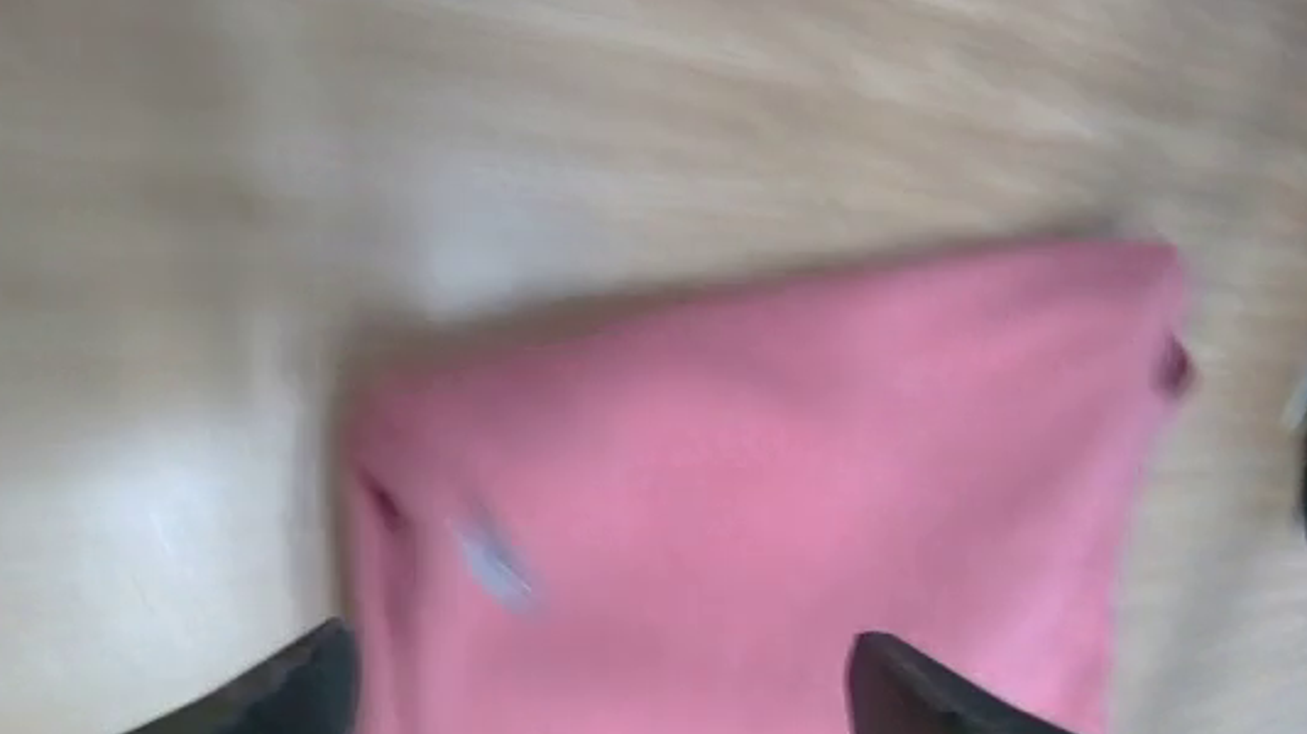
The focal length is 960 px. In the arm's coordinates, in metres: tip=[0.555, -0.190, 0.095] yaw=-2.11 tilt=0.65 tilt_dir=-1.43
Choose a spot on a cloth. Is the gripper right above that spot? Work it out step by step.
Cloth: at (632, 532)
Spot straight below the gripper: (477, 497)
Gap right in the image ≈ 0.035 m
Gap up in the image ≈ -0.018 m
Image right, in the arm's axes = (cos(yaw), sin(yaw)) = (cos(-2.11), sin(-2.11)) = (-0.513, -0.858)
Image up, in the arm's axes = (-sin(yaw), cos(yaw)) = (0.858, -0.513)
Move = gap right × image right + gap up × image up = 0.035 × (-0.513, -0.858) + (-0.018) × (0.858, -0.513) = (-0.033, -0.021) m
Target = tip + move = (0.555, -0.190) + (-0.033, -0.021) = (0.522, -0.211) m
Distance to move = √((-0.033)² + (-0.021)²) = 0.039 m
Lined up (within 0.02 m)? 0.039 ≥ 0.02, so no
